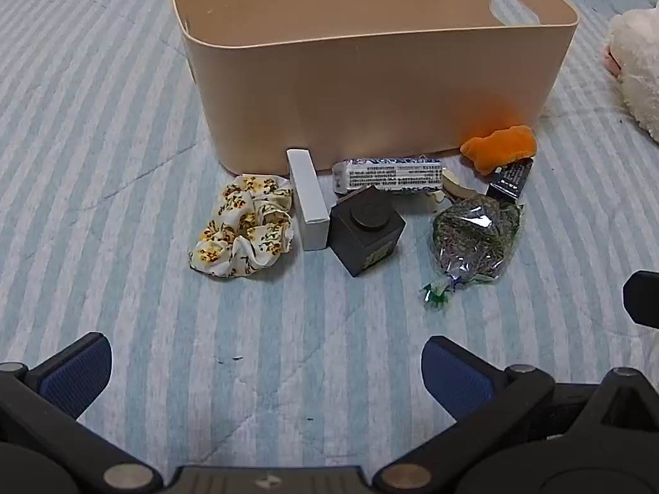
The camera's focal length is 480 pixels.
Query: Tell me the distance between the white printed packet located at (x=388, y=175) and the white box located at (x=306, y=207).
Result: About 54 mm, straight-line.
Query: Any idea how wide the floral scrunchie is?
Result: I'd say 51 mm.
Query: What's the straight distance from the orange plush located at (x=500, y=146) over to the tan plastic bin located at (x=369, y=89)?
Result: Around 109 mm, point to point.
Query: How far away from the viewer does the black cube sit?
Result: Somewhere near 256 mm.
